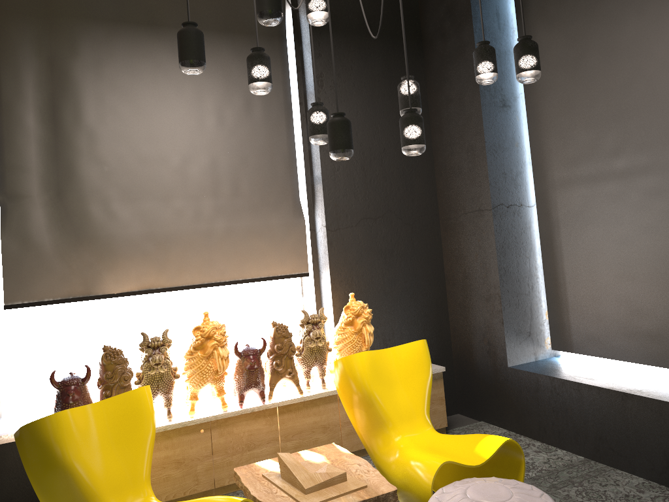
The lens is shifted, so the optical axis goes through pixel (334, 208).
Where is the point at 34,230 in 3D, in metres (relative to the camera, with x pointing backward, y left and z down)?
(-3.88, 2.02, 0.14)

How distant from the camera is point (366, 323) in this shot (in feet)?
13.6

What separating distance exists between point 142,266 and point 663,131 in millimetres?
3612

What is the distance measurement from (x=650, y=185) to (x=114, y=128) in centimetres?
368

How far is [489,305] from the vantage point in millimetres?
4564

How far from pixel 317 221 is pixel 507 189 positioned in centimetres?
154

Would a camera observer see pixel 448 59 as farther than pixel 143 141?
Yes

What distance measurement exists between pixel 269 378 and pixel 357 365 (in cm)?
80

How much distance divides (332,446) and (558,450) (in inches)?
63.2

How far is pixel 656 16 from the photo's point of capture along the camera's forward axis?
12.0 ft

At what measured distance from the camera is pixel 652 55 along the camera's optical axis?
369 centimetres

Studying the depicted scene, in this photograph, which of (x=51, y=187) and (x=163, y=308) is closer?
(x=51, y=187)

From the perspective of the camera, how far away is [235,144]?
180 inches

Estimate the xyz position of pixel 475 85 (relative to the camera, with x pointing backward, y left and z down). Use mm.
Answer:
(-4573, -1119, -979)

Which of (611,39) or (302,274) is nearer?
(611,39)

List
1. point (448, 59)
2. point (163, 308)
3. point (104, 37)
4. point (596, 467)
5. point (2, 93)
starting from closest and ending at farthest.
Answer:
point (596, 467) < point (2, 93) < point (104, 37) < point (163, 308) < point (448, 59)

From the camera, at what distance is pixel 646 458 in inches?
134

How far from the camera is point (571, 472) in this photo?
3583mm

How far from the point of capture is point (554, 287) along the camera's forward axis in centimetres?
451

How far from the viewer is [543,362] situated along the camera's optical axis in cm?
445

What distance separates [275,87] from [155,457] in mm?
2866

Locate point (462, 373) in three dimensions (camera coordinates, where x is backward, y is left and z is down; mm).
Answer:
(-4902, -1089, 1394)

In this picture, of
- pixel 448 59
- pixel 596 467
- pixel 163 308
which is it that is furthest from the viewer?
pixel 448 59
